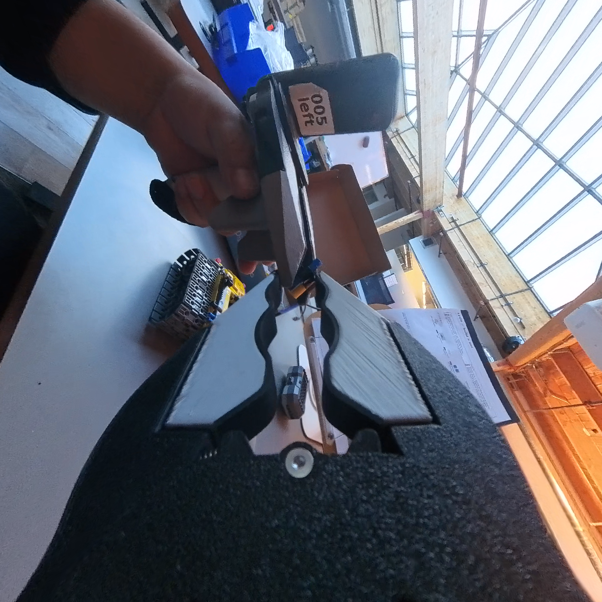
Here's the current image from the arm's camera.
Along the viewing direction, how far away is the yellow tracked model @ column 195, row 299?
Answer:
Somewhere near 293 mm.
Could you check which is nearer to the camera, the point at column 464, row 577 or the point at column 266, row 306?
Answer:
The point at column 464, row 577 is the nearer one.
Tell me the distance from the viewpoint to the point at column 433, row 501.
Answer:
I'd say 46 mm.
In this picture, how far from the camera is the point at column 255, row 259?
Answer:
Somewhere near 194 mm.
From where this photo was taken, how far away is the point at column 320, row 248?
Answer:
That's 712 mm.
